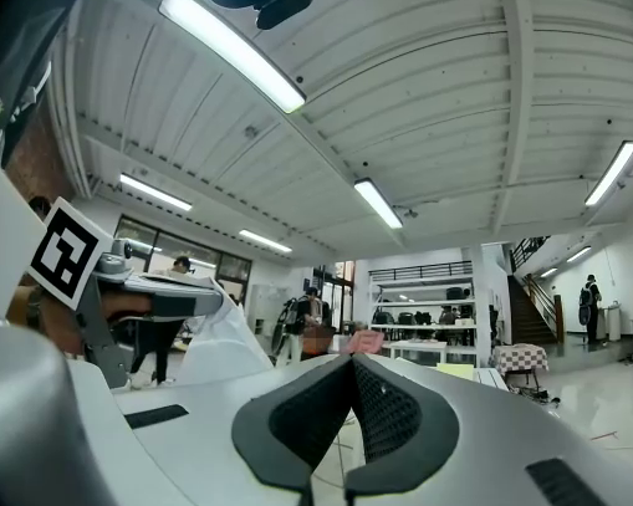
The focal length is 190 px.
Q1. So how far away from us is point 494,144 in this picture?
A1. 49.9 in.

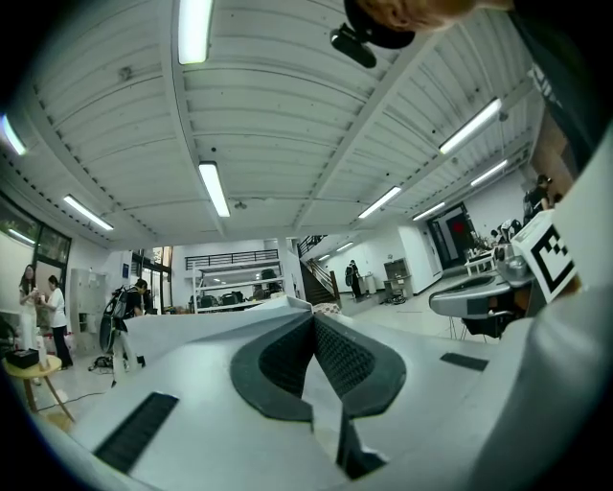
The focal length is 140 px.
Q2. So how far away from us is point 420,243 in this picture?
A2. 185.9 in.

